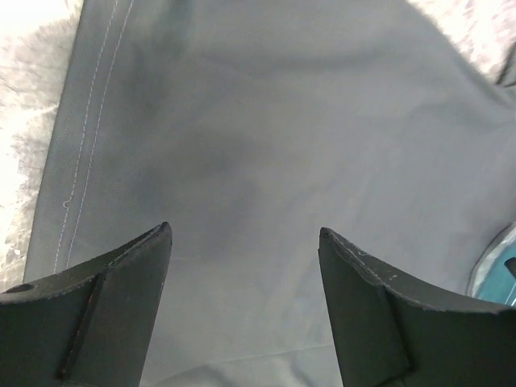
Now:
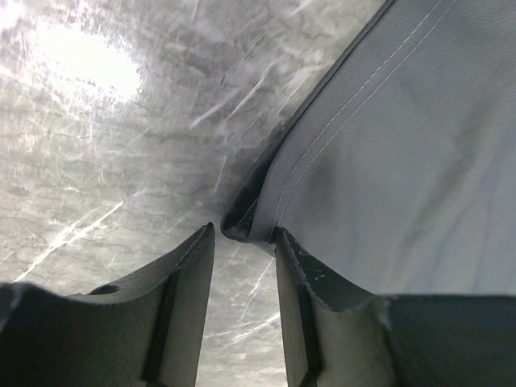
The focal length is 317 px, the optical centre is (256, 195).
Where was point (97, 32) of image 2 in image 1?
out of view
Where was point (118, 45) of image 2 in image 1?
out of view
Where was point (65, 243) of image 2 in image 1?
out of view
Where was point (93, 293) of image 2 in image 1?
on the gripper
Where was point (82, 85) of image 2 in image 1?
out of view
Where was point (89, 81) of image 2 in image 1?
out of view
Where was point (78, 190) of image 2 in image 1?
out of view
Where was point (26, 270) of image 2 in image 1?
out of view
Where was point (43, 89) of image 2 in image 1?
out of view
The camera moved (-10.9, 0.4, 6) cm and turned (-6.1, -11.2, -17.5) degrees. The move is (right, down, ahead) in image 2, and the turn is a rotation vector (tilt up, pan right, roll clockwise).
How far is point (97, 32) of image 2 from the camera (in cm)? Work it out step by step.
In image 1: out of view, so can't triangulate
Estimated depth ≈ 10.5 cm
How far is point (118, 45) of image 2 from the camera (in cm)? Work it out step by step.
In image 1: out of view, so can't triangulate
Estimated depth ≈ 10.8 cm
